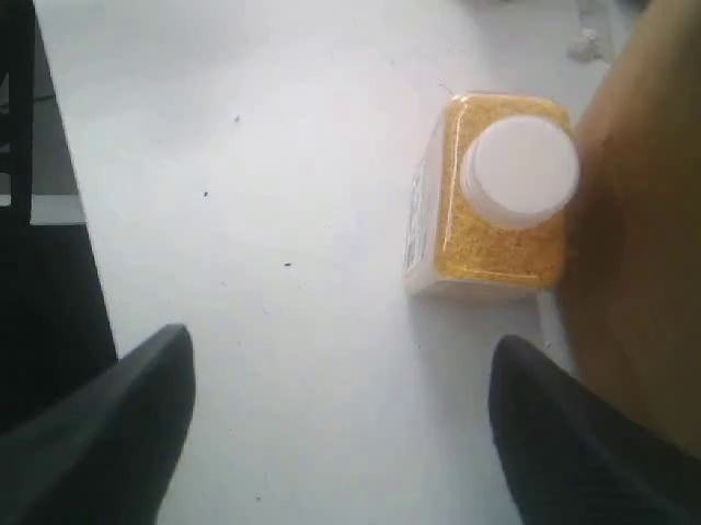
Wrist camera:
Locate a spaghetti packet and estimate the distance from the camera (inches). No spaghetti packet in view
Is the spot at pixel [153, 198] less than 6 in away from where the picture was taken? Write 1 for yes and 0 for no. 0
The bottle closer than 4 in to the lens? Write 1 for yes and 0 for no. 0
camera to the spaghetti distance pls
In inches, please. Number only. Not in this picture
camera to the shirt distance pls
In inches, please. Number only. Shirt not found
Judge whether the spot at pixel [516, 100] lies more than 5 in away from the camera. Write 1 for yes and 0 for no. 1
